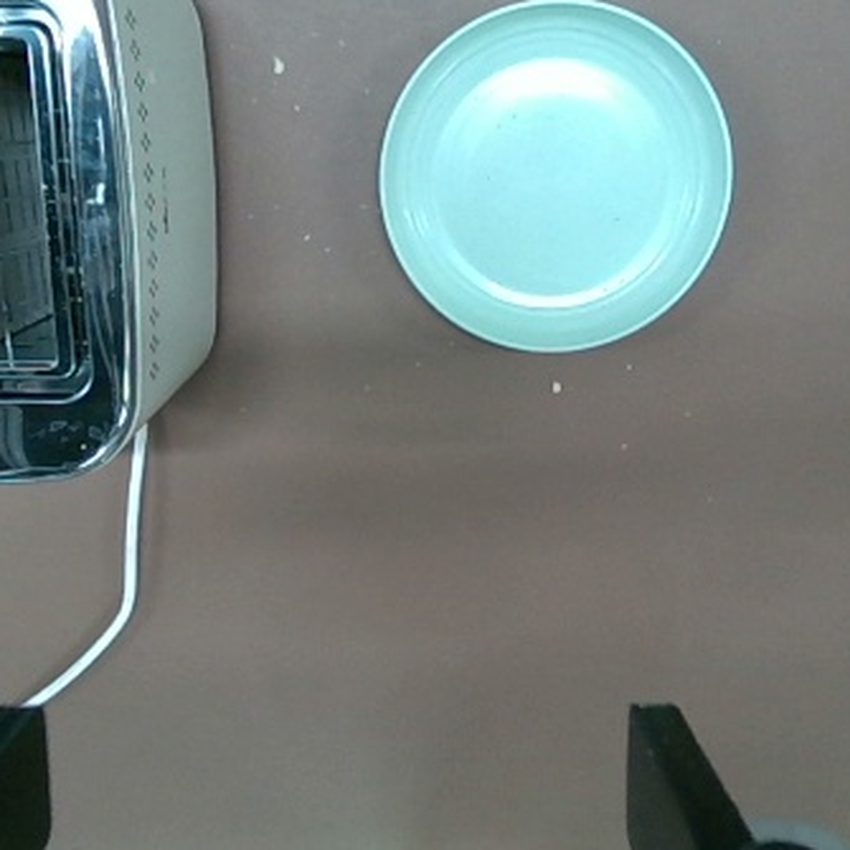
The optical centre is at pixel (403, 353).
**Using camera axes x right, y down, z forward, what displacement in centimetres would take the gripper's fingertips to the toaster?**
(-13.4, -18.6, 23.3)

